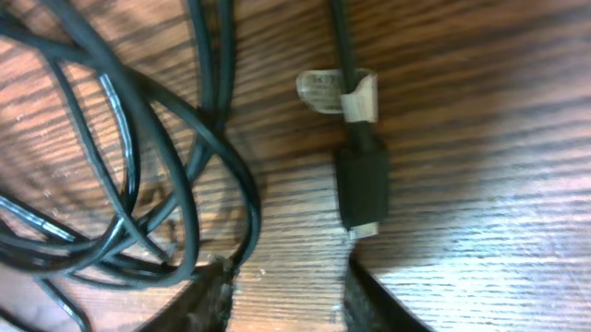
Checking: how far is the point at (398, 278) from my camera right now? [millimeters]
About 93 millimeters.

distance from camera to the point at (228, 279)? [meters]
About 0.084 meters.

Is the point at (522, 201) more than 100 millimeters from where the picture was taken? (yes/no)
No.

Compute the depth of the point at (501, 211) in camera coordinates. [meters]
About 0.073 meters.

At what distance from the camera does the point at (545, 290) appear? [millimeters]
About 80 millimeters.

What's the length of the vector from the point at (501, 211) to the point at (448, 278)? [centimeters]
About 2.7 centimeters.

